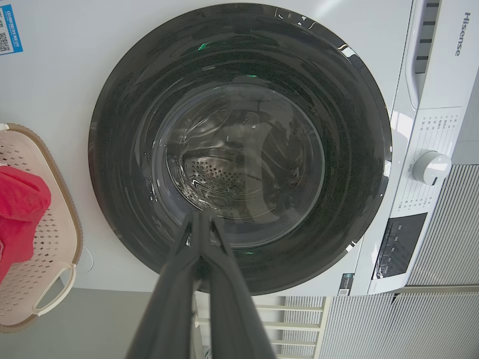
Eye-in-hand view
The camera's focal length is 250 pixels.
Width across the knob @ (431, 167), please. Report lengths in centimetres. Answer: about 5.0 cm
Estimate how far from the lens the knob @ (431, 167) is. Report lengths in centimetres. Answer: about 36.1 cm
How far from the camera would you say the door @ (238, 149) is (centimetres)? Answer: about 41.2 cm
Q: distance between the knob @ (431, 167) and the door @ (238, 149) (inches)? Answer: about 11.6 in
